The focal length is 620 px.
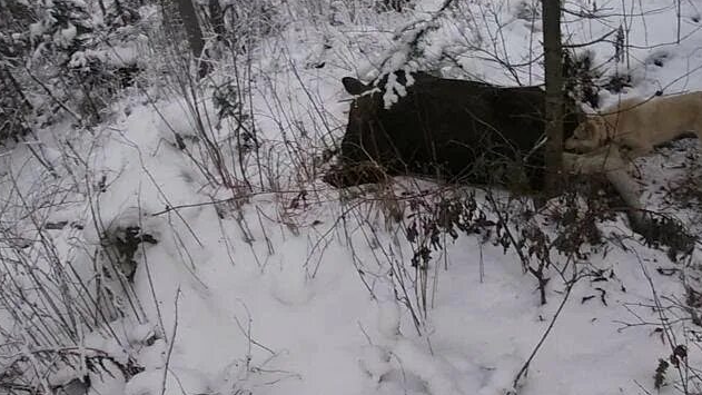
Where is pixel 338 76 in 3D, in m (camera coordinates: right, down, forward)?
(-0.10, -1.16, 5.92)

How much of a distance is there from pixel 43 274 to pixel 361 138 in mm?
1962

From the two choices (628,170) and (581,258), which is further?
(628,170)

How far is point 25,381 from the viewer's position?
2906 millimetres

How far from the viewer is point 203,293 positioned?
3407 millimetres

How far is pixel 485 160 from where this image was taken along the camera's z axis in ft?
12.4

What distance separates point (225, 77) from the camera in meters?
6.06

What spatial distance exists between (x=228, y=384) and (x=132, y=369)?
52cm

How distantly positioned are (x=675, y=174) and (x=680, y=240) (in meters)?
1.05

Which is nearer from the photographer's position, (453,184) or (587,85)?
(453,184)

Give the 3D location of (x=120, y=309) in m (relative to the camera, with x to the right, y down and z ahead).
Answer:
(-1.18, 0.58, 3.45)

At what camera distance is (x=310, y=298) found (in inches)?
128

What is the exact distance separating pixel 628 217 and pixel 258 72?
3931mm

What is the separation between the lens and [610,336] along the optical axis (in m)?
2.82

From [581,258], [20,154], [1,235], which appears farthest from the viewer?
[20,154]

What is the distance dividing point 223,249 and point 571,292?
6.38 feet

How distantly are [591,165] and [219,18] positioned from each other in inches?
305

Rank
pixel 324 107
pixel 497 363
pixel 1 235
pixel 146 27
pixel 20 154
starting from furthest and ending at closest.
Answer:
pixel 146 27 > pixel 20 154 > pixel 324 107 > pixel 1 235 > pixel 497 363

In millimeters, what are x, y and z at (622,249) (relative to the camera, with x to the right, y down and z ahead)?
(1551, 301, 3375)

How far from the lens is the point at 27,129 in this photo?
444 inches

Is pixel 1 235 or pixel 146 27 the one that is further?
pixel 146 27

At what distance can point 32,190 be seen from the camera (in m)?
5.06

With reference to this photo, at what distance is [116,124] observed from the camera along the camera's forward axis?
6791 mm
